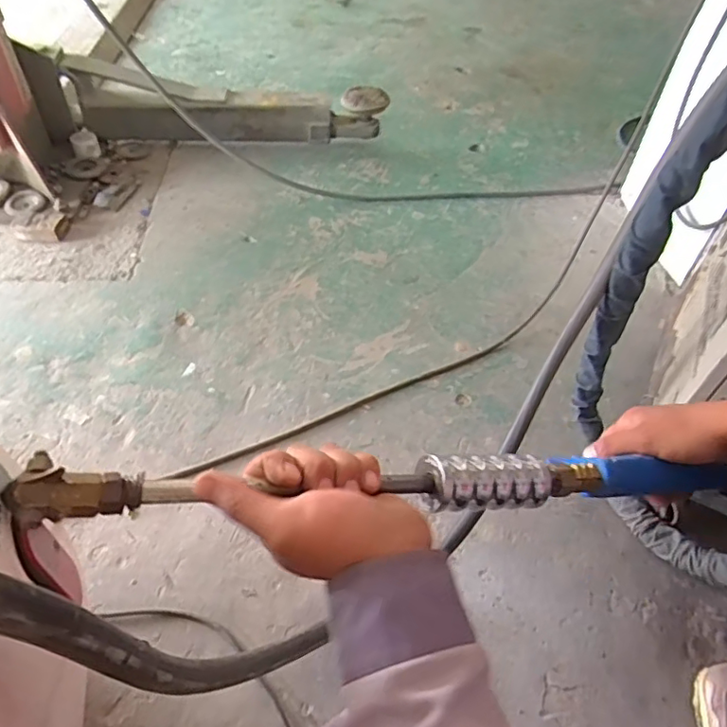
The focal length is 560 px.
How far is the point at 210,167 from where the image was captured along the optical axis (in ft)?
4.882

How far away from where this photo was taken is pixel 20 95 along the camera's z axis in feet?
4.367

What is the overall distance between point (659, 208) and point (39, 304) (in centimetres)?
110.4

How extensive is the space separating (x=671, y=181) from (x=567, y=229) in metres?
0.846

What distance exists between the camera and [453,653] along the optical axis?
0.951 feet

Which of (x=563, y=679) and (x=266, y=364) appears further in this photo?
(x=266, y=364)

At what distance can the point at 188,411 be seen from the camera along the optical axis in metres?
0.947

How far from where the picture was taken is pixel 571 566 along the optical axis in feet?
2.602

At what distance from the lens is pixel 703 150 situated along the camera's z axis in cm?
51.9

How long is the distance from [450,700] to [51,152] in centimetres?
166.8

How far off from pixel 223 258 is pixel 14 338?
0.435 meters

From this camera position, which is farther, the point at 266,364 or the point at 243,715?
the point at 266,364

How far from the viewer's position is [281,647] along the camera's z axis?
505 millimetres

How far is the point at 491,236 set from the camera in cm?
134.1

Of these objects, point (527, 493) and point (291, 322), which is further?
point (291, 322)

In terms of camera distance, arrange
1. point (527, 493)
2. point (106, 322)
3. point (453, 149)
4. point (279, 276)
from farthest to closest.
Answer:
point (453, 149), point (279, 276), point (106, 322), point (527, 493)

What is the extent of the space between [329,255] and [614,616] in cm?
88.0

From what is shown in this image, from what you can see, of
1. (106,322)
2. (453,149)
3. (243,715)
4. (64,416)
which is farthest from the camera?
(453,149)

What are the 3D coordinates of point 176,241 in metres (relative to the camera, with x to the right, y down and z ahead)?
(-0.429, -0.279, 1.284)

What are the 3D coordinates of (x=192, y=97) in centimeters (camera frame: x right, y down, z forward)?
(-44.5, -69.5, 146.1)

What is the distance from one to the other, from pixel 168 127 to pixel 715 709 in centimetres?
167.3

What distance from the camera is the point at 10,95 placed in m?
1.303

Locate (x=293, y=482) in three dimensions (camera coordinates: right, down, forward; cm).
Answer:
(-4.4, 7.4, 35.0)
